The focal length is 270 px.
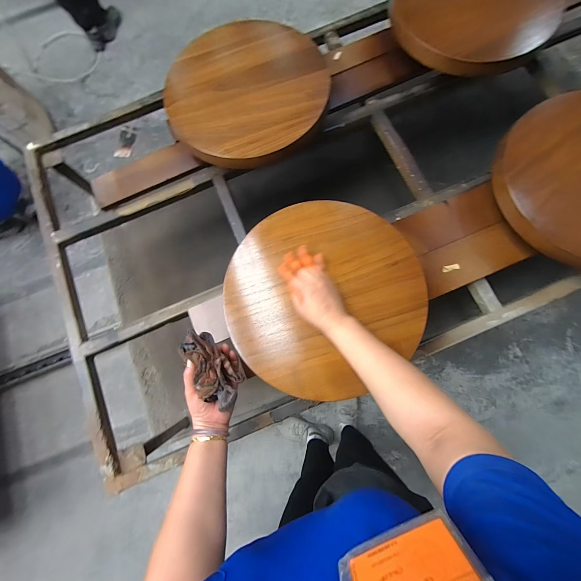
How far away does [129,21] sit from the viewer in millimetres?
1711

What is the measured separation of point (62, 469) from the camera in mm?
1308

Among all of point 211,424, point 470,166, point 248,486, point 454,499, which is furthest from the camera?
point 248,486

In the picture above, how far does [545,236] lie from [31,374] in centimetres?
207.8

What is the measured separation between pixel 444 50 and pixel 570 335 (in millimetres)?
1436

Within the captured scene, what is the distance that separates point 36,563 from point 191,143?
198.6cm

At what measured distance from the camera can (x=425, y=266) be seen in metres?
0.649

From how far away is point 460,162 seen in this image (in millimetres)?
1038

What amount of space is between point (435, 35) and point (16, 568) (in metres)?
2.588

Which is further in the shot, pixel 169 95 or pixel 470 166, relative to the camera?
pixel 470 166

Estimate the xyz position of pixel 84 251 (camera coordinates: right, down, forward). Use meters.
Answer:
(-1.200, -0.229, 1.553)

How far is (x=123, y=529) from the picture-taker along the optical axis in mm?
1293

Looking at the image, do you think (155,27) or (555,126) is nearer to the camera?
(555,126)

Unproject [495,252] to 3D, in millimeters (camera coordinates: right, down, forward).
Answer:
(490, -91, 635)

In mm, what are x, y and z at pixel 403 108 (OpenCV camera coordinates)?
(441, -709, 1038)

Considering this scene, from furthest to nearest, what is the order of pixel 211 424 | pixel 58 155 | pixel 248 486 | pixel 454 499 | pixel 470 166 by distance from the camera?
pixel 248 486 > pixel 470 166 > pixel 58 155 > pixel 211 424 > pixel 454 499

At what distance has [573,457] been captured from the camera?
3.879 feet

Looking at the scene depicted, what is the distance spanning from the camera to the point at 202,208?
972 millimetres

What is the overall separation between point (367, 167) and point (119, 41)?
1918 mm

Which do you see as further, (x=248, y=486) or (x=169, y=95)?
(x=248, y=486)

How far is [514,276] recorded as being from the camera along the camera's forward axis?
0.998m

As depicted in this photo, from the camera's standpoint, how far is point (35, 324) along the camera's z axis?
5.024 ft

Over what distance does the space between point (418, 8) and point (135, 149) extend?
5.340 feet
